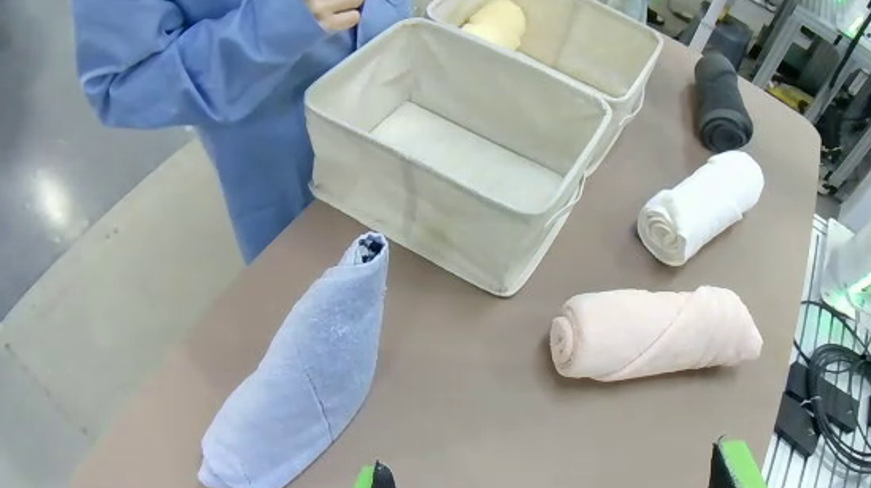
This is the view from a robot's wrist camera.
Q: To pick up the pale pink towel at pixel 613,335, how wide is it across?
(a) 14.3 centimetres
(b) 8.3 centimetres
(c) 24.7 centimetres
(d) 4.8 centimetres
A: (b) 8.3 centimetres
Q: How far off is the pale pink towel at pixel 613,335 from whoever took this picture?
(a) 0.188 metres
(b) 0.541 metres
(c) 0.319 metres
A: (b) 0.541 metres
